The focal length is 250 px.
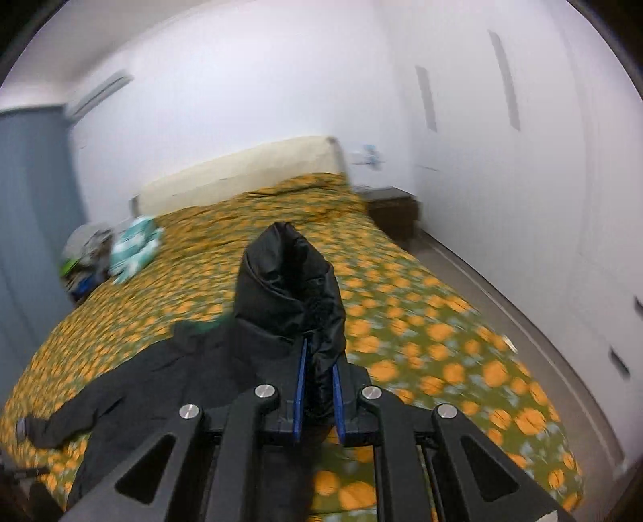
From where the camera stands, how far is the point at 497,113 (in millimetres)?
730

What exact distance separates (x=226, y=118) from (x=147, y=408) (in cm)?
180.5

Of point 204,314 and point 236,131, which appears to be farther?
point 236,131

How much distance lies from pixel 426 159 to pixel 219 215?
1.490 metres

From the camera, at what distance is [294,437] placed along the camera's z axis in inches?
2.46

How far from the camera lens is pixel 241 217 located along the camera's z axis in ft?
4.523

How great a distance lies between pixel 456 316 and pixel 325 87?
180.4 cm

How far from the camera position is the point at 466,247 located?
1.368 metres

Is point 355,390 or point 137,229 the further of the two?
point 137,229

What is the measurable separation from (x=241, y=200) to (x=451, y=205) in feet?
4.467

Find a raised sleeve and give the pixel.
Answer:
[289, 289]

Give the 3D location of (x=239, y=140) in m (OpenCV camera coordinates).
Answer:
(-0.562, -0.997, 1.526)

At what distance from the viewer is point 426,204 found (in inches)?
69.25

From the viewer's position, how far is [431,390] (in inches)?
13.67

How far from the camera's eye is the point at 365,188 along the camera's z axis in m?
1.852

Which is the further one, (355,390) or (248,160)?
(248,160)

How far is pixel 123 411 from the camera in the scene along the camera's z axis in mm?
349

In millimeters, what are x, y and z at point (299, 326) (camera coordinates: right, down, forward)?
(-8, 22, 115)
